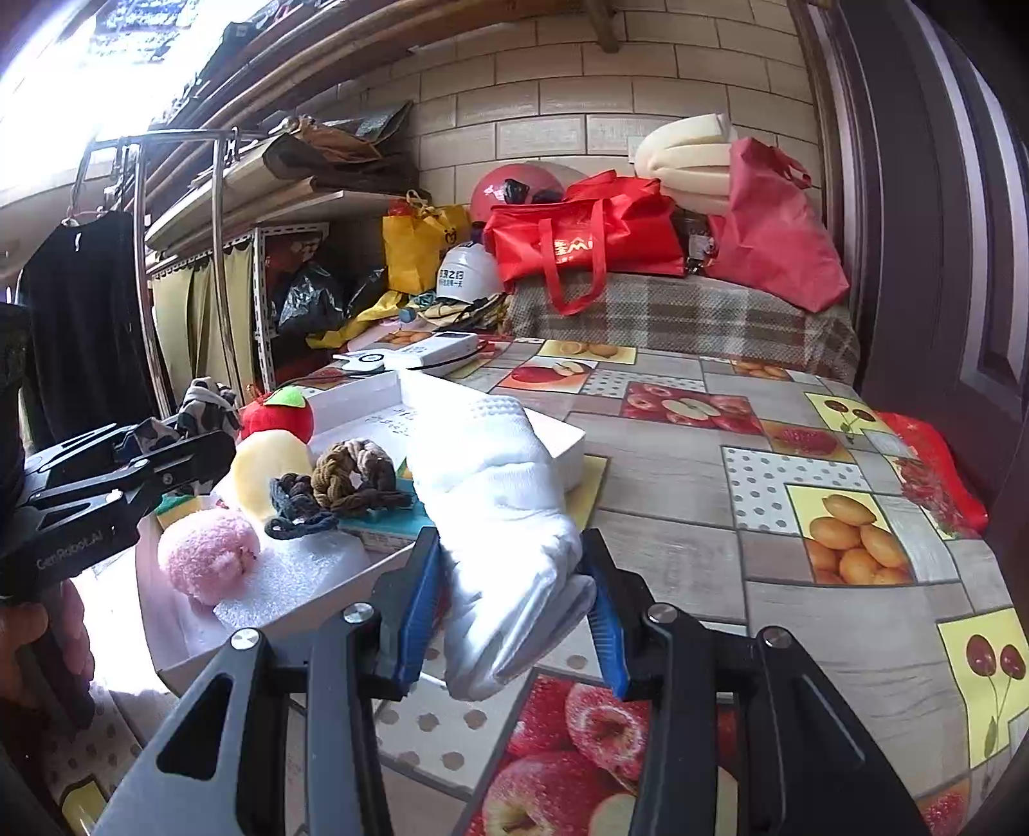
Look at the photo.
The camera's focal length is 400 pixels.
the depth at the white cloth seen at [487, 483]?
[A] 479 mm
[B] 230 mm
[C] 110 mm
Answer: [C] 110 mm
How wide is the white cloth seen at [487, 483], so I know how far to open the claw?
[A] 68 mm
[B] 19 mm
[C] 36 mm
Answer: [C] 36 mm
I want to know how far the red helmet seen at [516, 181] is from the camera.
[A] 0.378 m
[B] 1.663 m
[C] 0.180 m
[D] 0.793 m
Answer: [D] 0.793 m
